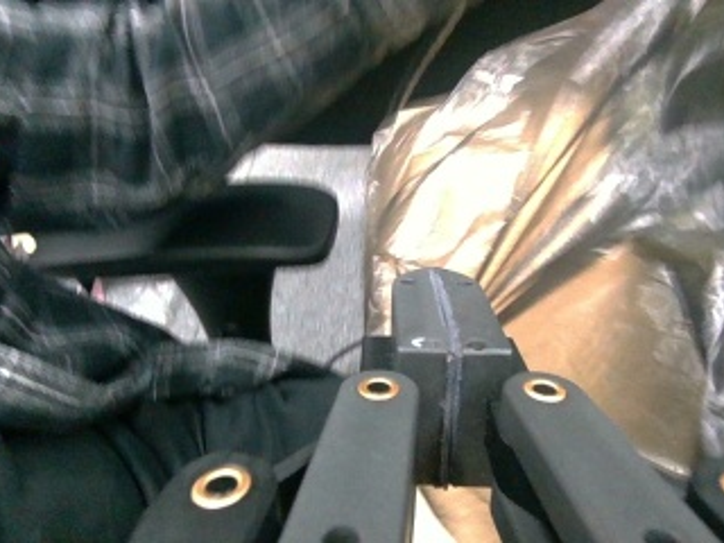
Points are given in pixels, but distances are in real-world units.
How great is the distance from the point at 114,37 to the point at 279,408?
26.5 cm

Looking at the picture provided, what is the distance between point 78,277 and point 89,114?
0.483 ft

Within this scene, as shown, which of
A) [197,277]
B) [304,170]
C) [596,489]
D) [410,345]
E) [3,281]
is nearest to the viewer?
[596,489]

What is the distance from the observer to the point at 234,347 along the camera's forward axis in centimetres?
39.4

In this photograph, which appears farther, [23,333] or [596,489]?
[23,333]

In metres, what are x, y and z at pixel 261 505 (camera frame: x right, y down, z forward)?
(-0.011, 0.025, 0.052)

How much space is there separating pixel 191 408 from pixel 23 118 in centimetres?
22.3

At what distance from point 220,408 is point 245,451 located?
4.6 centimetres

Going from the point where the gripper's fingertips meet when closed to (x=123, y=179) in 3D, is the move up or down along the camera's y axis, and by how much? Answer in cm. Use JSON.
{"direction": "up", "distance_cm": 7.1}

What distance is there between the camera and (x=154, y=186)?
1.132 feet

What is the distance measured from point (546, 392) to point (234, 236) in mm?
338

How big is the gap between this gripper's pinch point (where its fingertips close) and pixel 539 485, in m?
0.06

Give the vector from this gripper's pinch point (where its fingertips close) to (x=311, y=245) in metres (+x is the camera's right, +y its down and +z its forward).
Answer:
(-0.051, -0.028, 0.259)

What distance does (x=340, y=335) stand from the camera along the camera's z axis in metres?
1.16

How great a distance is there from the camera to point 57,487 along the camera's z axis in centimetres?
26.6

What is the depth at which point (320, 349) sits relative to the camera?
114.7 centimetres

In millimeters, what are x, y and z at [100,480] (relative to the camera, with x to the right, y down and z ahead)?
(-149, 120, 285)

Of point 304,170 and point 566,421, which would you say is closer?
point 566,421

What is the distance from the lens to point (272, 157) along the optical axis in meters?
1.60

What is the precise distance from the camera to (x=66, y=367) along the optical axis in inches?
12.37

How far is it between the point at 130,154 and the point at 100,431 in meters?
0.18

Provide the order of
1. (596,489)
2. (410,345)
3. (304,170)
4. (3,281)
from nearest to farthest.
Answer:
(596,489) → (410,345) → (3,281) → (304,170)

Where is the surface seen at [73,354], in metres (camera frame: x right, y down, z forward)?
(-0.188, 0.054, 0.326)

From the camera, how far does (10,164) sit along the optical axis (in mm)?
309

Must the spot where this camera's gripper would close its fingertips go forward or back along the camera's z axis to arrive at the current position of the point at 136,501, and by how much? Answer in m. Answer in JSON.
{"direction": "forward", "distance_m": 0.180}

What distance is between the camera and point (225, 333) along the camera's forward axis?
0.47 meters

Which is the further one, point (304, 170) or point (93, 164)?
point (304, 170)
